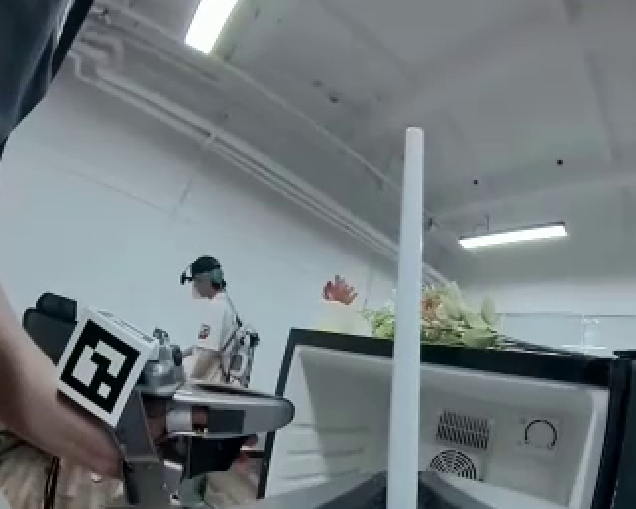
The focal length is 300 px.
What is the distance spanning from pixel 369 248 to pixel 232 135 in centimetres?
229.3

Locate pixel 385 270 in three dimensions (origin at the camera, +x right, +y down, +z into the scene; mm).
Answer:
(976, 213, 4400)

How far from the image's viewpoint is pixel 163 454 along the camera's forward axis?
0.686 ft

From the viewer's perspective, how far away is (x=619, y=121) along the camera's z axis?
2023 mm

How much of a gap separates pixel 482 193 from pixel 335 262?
224.9 cm

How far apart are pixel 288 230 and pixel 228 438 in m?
3.494

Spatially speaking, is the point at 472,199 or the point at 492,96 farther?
the point at 472,199

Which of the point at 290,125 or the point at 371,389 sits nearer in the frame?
the point at 371,389

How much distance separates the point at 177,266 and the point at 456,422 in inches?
118.46

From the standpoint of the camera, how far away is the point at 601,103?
6.654 ft

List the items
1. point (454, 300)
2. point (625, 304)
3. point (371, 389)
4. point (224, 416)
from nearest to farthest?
1. point (224, 416)
2. point (454, 300)
3. point (371, 389)
4. point (625, 304)

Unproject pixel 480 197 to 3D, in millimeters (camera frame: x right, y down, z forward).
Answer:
(2215, -922, 3911)

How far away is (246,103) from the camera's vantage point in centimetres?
328.6

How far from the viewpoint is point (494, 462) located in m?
0.313

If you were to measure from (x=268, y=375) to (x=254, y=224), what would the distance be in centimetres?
164.8

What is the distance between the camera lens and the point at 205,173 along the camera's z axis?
10.634 feet

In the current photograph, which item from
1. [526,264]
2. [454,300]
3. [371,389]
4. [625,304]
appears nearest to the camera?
[454,300]

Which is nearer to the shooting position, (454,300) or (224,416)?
(224,416)

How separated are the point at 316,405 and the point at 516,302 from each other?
14.817 feet

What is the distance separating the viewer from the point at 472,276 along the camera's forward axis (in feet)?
15.057

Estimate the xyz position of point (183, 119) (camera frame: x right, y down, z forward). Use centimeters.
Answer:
(-121.2, -120.4, 273.4)

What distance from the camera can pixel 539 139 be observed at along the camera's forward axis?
2.739 metres

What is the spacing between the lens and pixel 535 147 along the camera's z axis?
2850mm
